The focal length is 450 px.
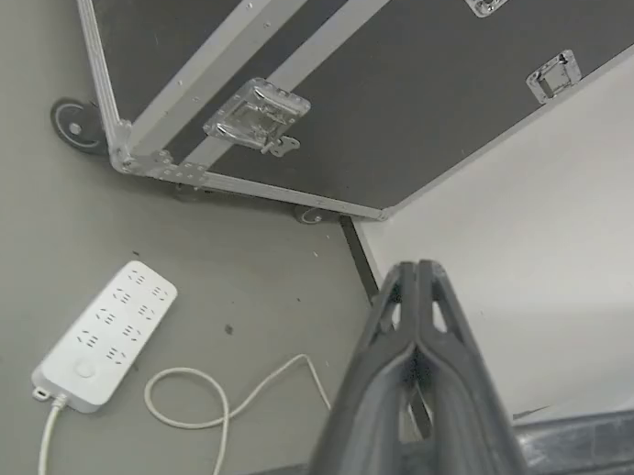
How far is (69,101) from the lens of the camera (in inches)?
38.60

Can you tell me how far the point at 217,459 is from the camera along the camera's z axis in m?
0.746

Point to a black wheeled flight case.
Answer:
[389,66]

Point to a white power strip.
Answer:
(106, 335)

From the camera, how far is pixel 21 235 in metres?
0.780

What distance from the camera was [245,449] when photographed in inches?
30.74
